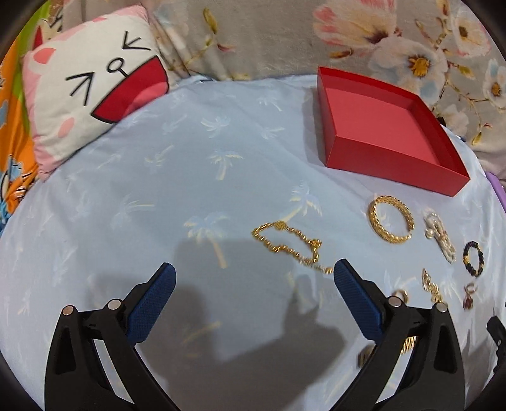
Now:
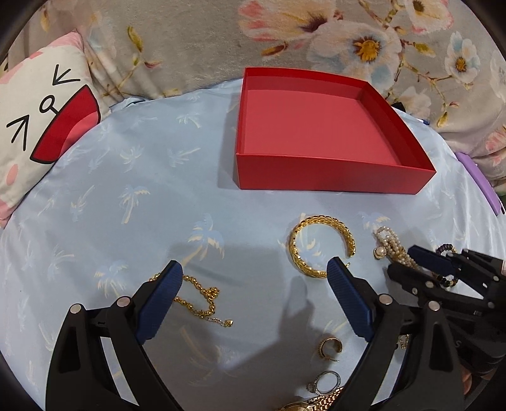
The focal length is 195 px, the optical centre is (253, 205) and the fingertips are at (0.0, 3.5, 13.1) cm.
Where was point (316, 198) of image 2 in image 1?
[383, 184]
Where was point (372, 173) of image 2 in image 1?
[426, 170]
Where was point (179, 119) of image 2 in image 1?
[259, 100]
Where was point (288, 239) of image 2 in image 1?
[368, 210]
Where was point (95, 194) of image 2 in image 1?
[177, 152]
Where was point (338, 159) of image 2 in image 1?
[407, 155]
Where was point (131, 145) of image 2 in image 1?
[215, 115]
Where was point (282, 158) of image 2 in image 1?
[369, 146]
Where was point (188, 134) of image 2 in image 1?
[271, 115]
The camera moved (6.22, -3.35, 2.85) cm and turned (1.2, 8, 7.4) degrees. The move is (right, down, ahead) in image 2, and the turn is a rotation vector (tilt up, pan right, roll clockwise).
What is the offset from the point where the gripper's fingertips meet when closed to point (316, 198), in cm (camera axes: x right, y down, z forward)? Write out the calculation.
Same point in image 1: (383, 184)
Lens distortion: too large to triangulate
Depth ≈ 19.0 cm
Right of the camera ≈ 6.4 cm
Down from the camera ≈ -0.6 cm
From the fingertips = (right, down, depth) − fingertips = (6.4, -0.6, 19.0) − (0.0, 3.5, 13.1) = (6.4, -4.1, 5.9) cm
Between the fingers? no
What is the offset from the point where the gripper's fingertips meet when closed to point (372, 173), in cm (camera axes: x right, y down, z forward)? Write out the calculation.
Same point in image 1: (426, 170)
Lens distortion: too large to triangulate
Depth ≈ 16.6 cm
Right of the camera ≈ 11.9 cm
Down from the camera ≈ -3.2 cm
From the fingertips = (right, down, depth) − fingertips = (11.9, -3.2, 16.6) − (0.0, 3.5, 13.1) = (11.9, -6.7, 3.5) cm
Between the fingers? no
